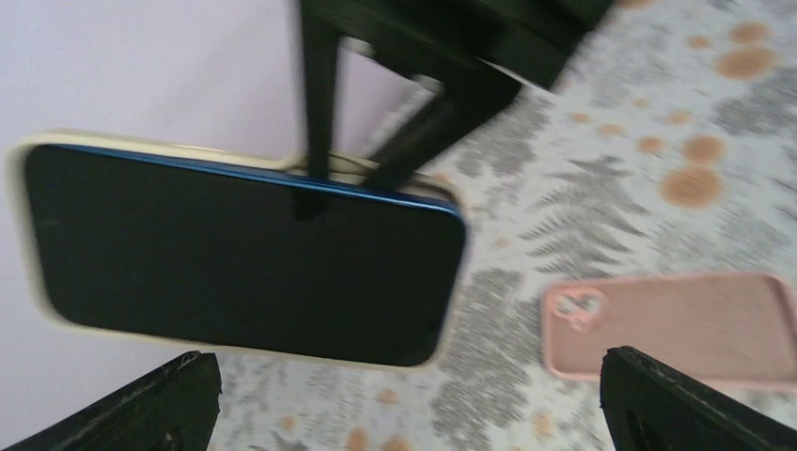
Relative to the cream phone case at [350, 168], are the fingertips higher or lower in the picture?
Lower
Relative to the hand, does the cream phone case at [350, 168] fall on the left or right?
Left
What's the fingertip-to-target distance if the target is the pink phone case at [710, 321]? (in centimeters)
27.8cm
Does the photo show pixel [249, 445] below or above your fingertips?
Below
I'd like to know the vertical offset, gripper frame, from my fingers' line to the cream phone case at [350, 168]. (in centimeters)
2.9cm up
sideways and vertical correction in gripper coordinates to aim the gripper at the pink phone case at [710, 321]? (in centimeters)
20.8cm right / 10.5cm down
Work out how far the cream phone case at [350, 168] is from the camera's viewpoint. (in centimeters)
14.2cm
